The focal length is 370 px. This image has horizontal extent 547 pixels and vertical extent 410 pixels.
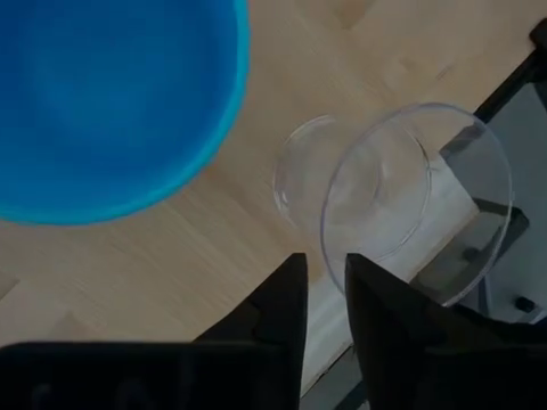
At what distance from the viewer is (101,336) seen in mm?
191

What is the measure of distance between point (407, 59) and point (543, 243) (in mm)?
1591

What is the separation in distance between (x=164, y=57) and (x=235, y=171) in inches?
2.37

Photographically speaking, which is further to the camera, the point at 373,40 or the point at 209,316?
the point at 373,40

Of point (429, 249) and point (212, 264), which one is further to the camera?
point (429, 249)

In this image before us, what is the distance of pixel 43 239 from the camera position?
0.176 metres

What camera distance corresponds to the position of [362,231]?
0.210m

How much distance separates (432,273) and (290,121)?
0.123 m

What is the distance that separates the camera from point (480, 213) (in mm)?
220

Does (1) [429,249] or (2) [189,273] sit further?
(1) [429,249]

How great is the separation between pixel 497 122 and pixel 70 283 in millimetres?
1509

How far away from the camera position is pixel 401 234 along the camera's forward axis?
21.6 centimetres

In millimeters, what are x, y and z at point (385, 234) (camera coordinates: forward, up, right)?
(214, -17, 66)

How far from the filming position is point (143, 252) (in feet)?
0.613

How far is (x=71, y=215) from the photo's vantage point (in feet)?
0.298

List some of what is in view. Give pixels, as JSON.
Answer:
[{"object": "small clear glass cup", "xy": [394, 195]}]

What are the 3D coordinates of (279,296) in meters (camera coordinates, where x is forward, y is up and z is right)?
(0.075, -0.019, 0.001)

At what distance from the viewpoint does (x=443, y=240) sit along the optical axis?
222mm
